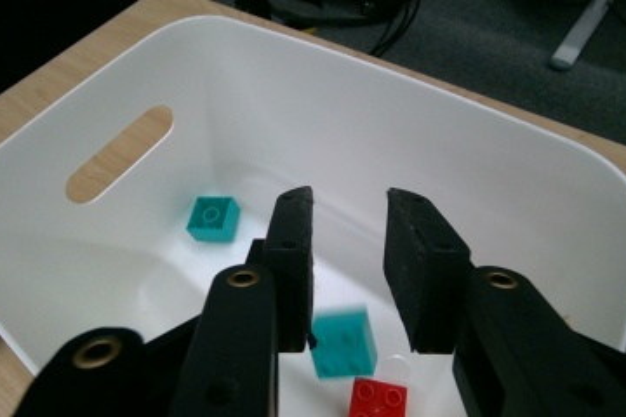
**Question:** I'm wondering whether the small teal brick at (213, 219) is less wide than 0.023 m.
**Answer:** no

